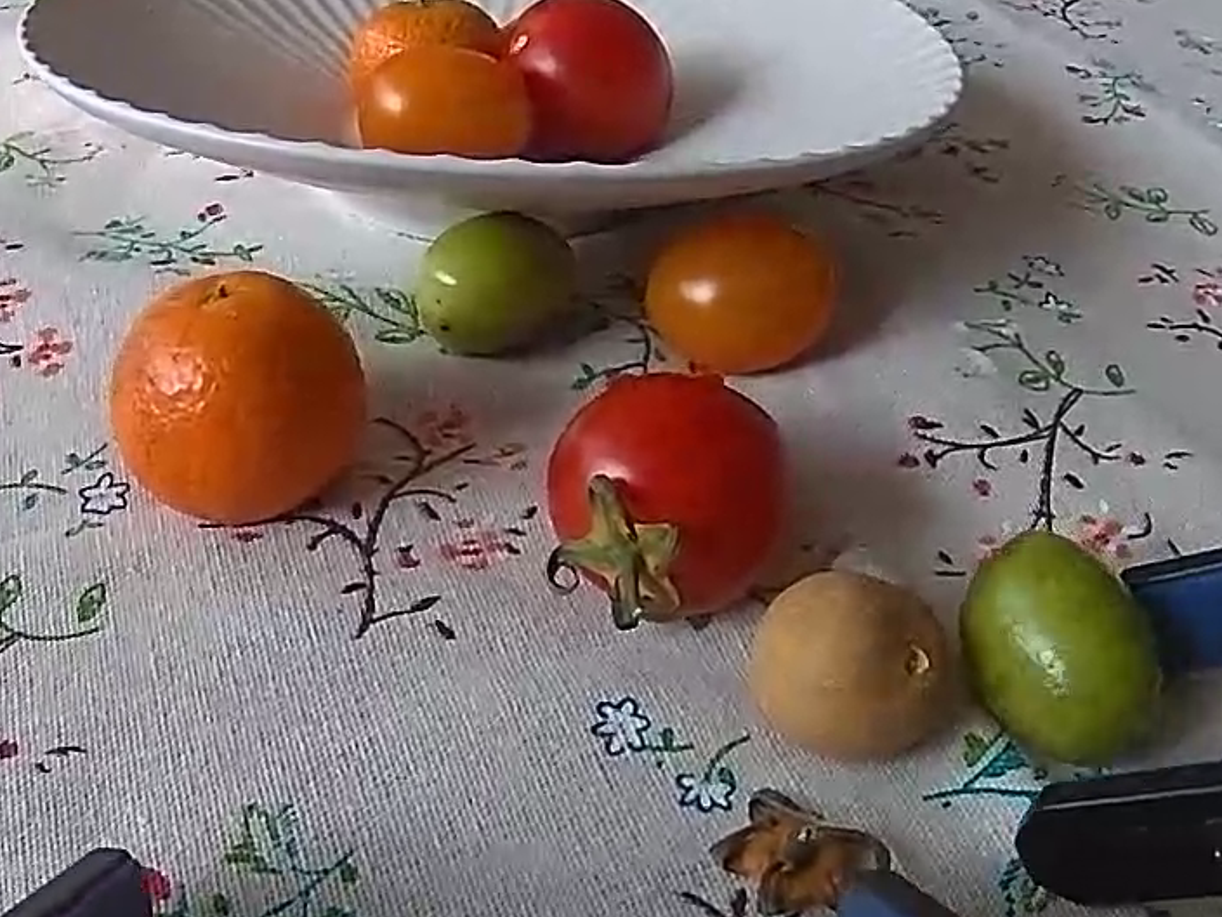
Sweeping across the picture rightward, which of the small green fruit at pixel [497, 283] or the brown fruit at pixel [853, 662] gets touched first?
The small green fruit.
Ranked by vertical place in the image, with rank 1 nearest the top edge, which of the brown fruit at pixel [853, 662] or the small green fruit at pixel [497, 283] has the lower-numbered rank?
The small green fruit.
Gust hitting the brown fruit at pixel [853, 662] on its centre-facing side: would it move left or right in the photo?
Right.
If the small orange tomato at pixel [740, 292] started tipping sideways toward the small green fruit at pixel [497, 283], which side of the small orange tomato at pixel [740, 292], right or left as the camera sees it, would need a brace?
Left.
